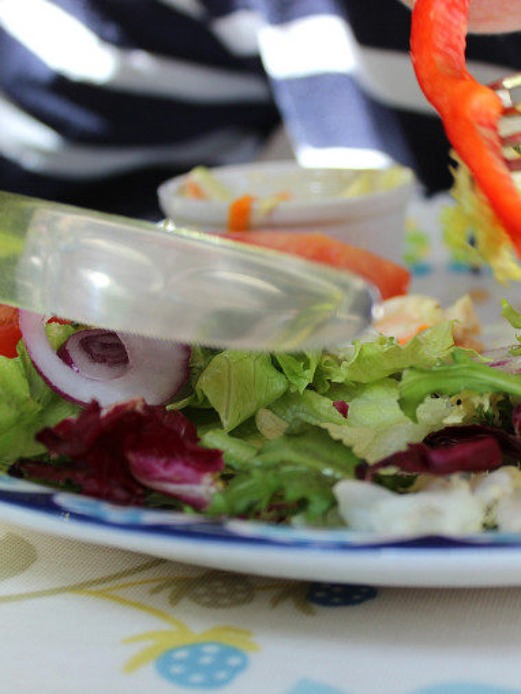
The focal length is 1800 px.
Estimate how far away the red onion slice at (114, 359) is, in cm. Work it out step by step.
Edge pixels: (22, 340), (188, 375)
True size ≈ 3.1 cm
Size in the image = √((188 − 22)² + (375 − 340)²) = 170 px
Distance = focal length × true size ÷ size in the image = 1800 × 3.1 ÷ 170 = 32.8 cm
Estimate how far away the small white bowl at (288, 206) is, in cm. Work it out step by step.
Edge pixels: (158, 188), (406, 228)
True size ≈ 6.7 cm
Size in the image = √((406 − 158)² + (228 − 188)²) = 251 px
Distance = focal length × true size ÷ size in the image = 1800 × 6.7 ÷ 251 = 48.0 cm
